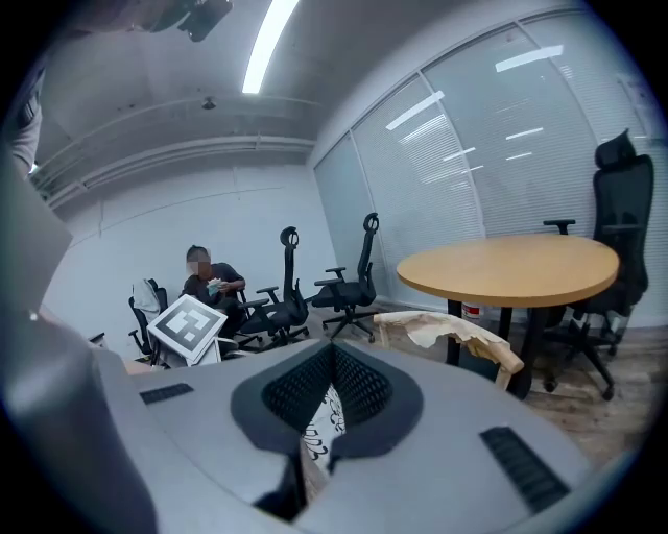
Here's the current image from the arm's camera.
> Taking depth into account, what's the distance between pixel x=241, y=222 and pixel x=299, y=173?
Approximately 1346 millimeters
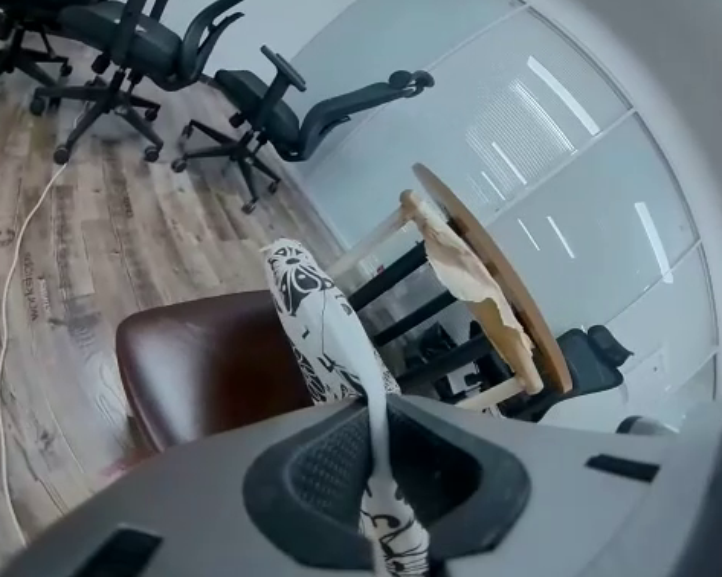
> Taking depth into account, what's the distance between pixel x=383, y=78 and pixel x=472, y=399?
Approximately 1946 millimeters
